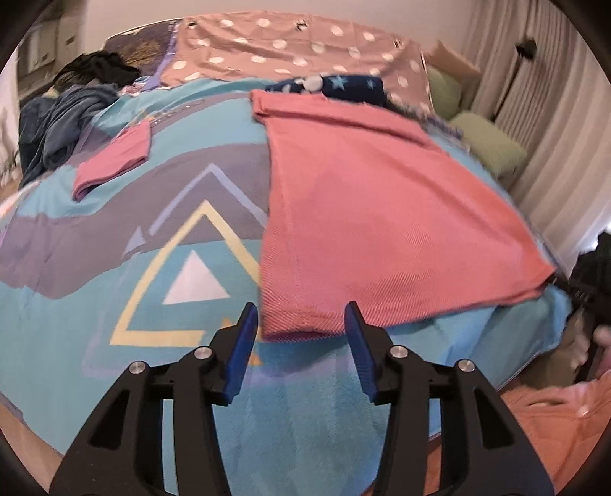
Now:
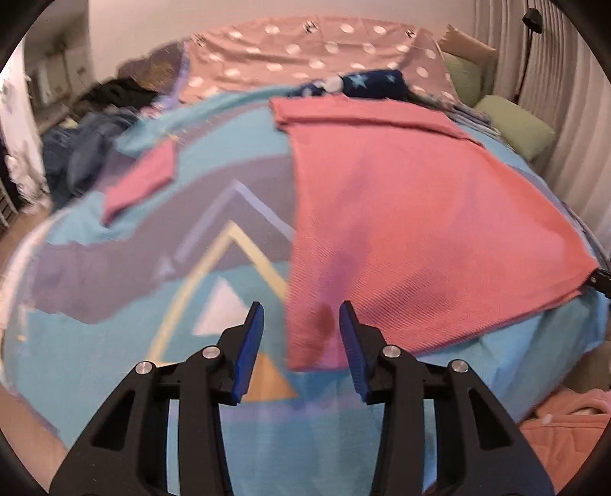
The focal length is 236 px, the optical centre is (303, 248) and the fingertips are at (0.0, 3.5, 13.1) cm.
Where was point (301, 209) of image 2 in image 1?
[274, 195]
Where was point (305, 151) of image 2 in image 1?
[281, 143]
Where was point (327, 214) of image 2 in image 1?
[300, 202]
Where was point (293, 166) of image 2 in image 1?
[268, 155]
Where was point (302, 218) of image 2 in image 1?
[275, 204]
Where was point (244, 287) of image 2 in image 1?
[215, 260]
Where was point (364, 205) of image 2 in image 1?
[335, 196]
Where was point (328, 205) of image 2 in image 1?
[301, 193]
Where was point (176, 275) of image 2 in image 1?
[147, 247]
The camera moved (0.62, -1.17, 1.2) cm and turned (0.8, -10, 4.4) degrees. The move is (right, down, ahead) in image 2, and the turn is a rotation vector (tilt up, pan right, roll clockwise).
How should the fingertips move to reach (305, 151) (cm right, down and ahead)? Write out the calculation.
In image 1: (281, 143)
Lens distortion: small
Without the rotation = (281, 143) rotated by (-0.8, 10, -4.4) degrees = (314, 148)
Parallax in x = 314 - 305 = 9 px, too small to triangulate
Estimated depth: about 25.4 cm
Right of the camera: about 0.3 cm
Down from the camera: about -11.1 cm
Offset = (right, down, depth) - fingertips = (0.3, -11.1, 25.4) - (0.0, 3.5, 13.1) = (0.3, -14.6, 12.3) cm
Would the fingertips close on that exact spot? no
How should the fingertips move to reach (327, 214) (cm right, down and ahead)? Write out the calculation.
In image 1: (300, 202)
Lens distortion: too large to triangulate
Estimated depth: about 17.9 cm
Right of the camera = (x - centre x) * depth / focal length = (327 - 303) * 17.9 / 236 = 1.8 cm
Down from the camera = (y - centre y) * depth / focal length = (214 - 248) * 17.9 / 236 = -2.6 cm
Offset = (right, down, depth) - fingertips = (1.8, -2.6, 17.9) - (0.0, 3.5, 13.1) = (1.8, -6.1, 4.8) cm
Would the fingertips close on that exact spot? no
